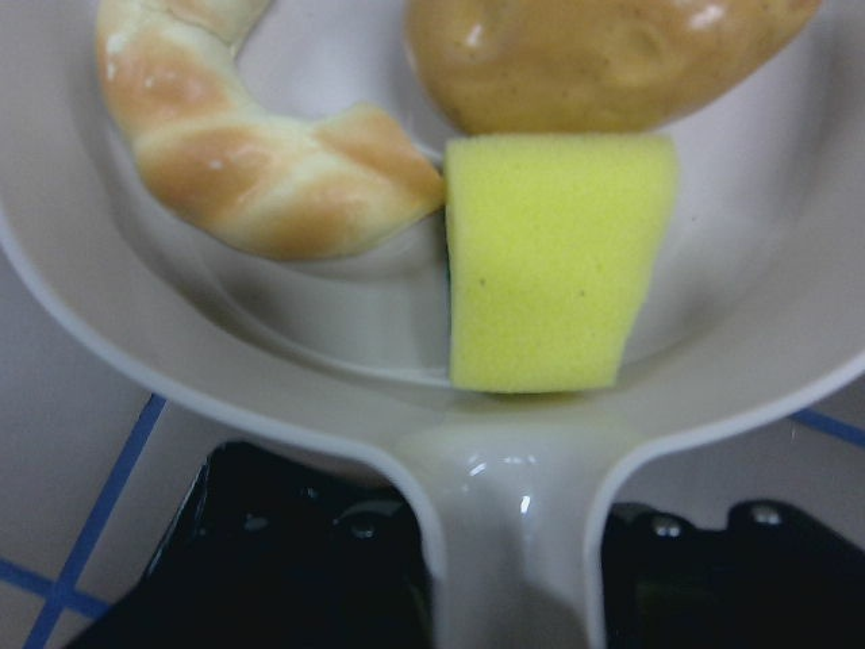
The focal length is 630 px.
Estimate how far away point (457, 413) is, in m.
0.149
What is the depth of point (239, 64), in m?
0.173
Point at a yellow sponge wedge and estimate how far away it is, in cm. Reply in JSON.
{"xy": [557, 217], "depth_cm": 14.1}
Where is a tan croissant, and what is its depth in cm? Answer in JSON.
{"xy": [280, 185], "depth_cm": 14.6}
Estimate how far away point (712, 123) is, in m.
0.178
